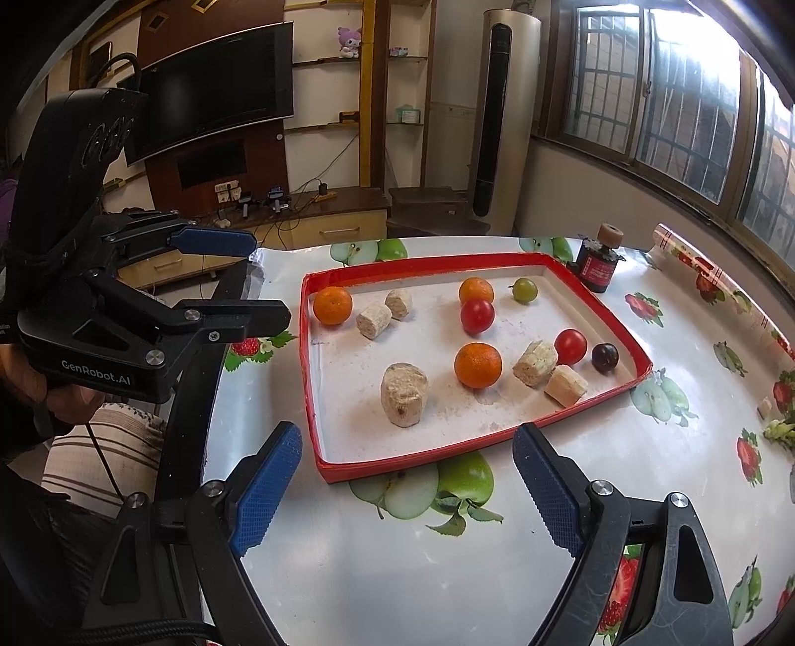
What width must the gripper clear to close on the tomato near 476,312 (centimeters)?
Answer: 3.1cm
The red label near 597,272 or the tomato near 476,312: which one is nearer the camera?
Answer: the tomato
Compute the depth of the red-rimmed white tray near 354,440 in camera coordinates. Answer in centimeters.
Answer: 19.9cm
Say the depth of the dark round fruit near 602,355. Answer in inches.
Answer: 9.5in
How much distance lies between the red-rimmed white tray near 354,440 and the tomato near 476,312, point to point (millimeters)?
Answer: 149mm
